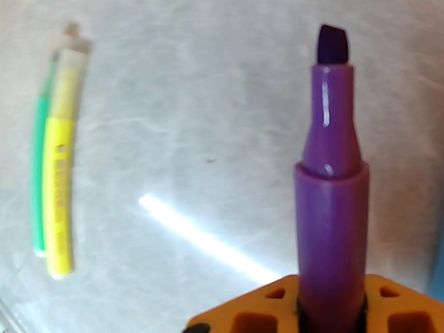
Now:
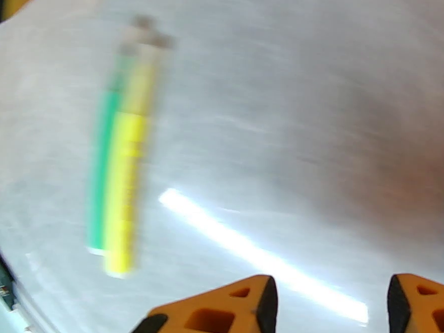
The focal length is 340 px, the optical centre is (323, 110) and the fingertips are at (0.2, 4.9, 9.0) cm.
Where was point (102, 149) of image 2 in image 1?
[39, 154]
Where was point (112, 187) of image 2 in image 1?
[47, 190]
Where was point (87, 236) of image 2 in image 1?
[33, 238]
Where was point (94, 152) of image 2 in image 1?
[33, 157]
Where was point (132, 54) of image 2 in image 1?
[58, 59]
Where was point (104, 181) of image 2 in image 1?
[41, 184]
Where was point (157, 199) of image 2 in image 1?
[86, 202]
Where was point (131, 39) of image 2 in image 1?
[59, 45]
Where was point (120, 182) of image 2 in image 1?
[52, 185]
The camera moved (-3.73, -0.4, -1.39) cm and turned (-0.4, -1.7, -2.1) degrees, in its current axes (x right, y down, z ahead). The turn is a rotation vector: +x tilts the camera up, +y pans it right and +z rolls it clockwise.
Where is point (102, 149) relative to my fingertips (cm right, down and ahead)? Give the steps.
Same point in image 1: (39, 154)
Lens distortion: too large to triangulate
Depth by eye ≈ 14.9 cm
Right of the camera ≈ -11.8 cm
Down from the camera ≈ 2.1 cm
From the fingertips = (right, down, depth) - fingertips = (-11.8, 2.1, 14.9) - (0.2, 4.9, 9.0) = (-12.0, -2.8, 5.9) cm
Would the fingertips close on that exact spot? no
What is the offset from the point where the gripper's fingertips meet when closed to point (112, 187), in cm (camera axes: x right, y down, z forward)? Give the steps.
Same point in image 1: (47, 190)
Lens distortion: too large to triangulate
Depth by eye ≈ 14.7 cm
Right of the camera ≈ -11.1 cm
Down from the camera ≈ 4.0 cm
From the fingertips = (right, down, depth) - fingertips = (-11.1, 4.0, 14.7) - (0.2, 4.9, 9.0) = (-11.3, -0.9, 5.7) cm
Would the fingertips close on that exact spot? no
